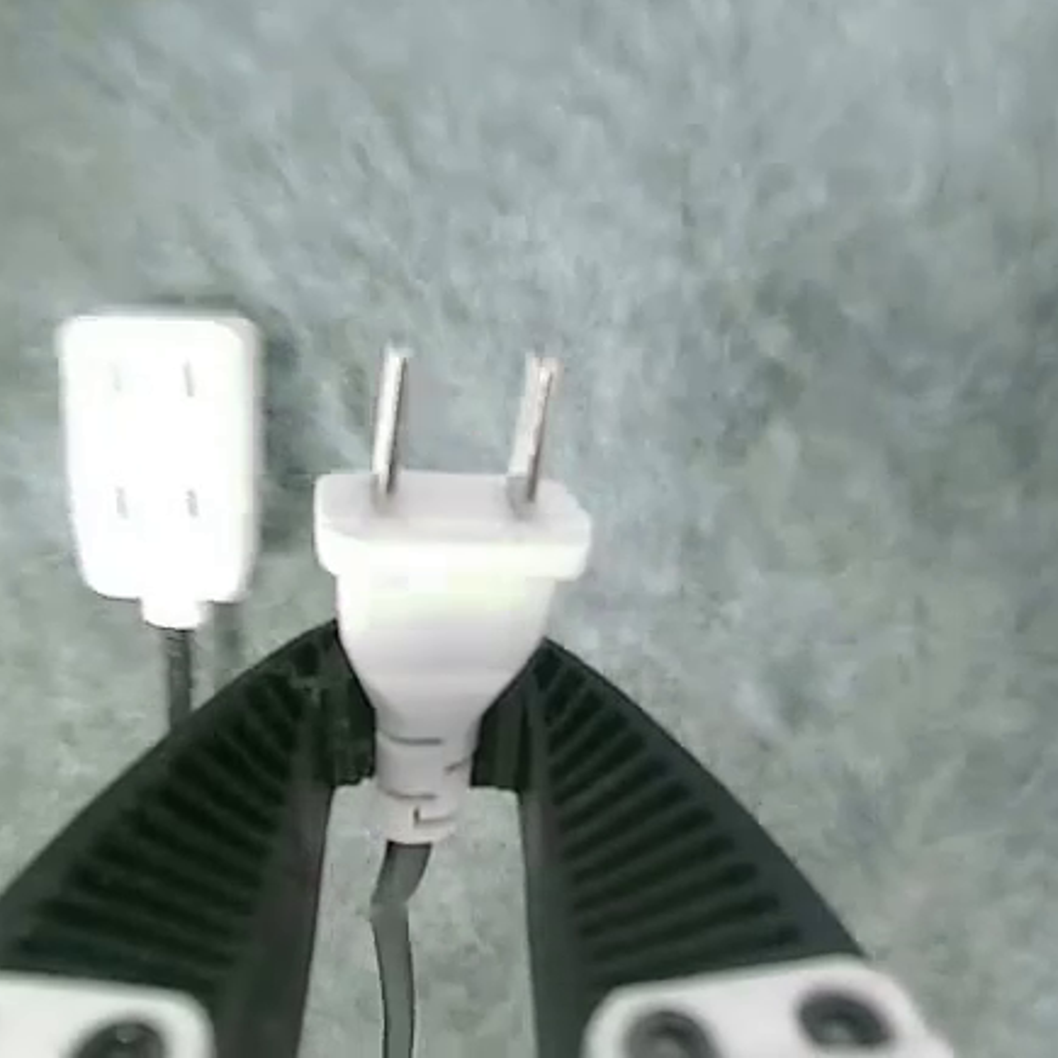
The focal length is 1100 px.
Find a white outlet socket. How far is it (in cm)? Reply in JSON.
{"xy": [161, 490], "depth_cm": 19.1}
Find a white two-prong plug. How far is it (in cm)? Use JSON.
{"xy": [446, 553], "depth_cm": 10.5}
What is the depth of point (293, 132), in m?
0.19
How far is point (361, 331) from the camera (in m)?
0.20
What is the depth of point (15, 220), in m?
0.19
